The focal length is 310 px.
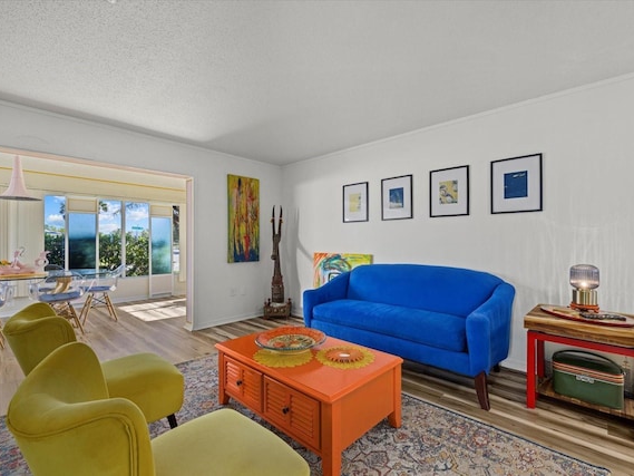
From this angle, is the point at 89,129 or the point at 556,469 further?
the point at 89,129

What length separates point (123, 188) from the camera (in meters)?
6.57

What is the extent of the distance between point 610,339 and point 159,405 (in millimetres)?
2800

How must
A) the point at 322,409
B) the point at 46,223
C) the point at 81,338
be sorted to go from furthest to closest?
the point at 46,223, the point at 81,338, the point at 322,409

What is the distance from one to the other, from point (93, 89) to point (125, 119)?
70 centimetres

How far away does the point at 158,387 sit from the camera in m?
1.87

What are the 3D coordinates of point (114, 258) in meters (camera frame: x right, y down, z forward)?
(-4.19, 0.42, 6.60)

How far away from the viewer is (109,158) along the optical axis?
3.62 m

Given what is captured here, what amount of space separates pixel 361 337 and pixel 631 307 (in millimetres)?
2187

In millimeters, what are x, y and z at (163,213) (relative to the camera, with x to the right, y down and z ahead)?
(-3481, -553, 7214)

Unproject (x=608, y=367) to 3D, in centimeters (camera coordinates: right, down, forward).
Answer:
(197, 87, 209)

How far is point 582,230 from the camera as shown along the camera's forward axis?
2.65 meters

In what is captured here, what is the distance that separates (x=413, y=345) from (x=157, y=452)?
214 cm

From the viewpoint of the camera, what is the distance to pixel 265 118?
10.9ft

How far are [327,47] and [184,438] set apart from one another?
230cm

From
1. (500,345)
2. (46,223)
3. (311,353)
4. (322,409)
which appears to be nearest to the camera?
(322,409)

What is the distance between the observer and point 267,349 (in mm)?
2153

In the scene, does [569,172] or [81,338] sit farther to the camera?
[81,338]

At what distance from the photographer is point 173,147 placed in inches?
164

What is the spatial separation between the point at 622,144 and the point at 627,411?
78.2 inches

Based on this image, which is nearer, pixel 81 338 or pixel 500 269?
pixel 500 269

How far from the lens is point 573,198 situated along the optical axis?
2686mm

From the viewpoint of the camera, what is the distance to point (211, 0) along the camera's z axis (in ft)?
5.58
